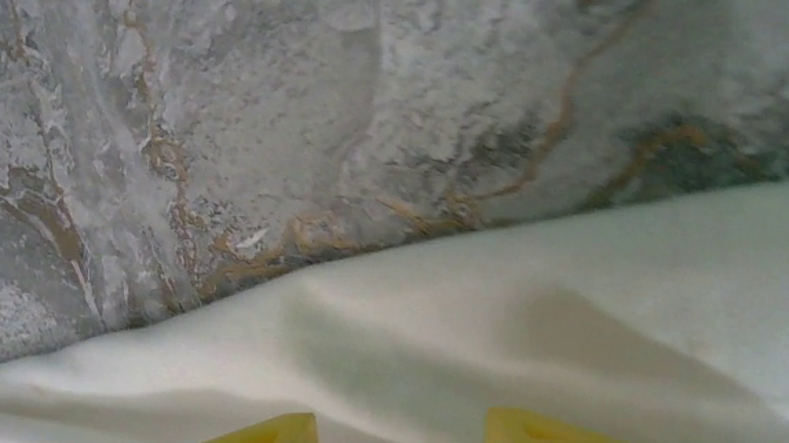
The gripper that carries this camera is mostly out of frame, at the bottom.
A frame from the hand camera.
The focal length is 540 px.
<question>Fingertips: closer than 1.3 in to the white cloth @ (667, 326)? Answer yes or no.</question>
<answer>No</answer>
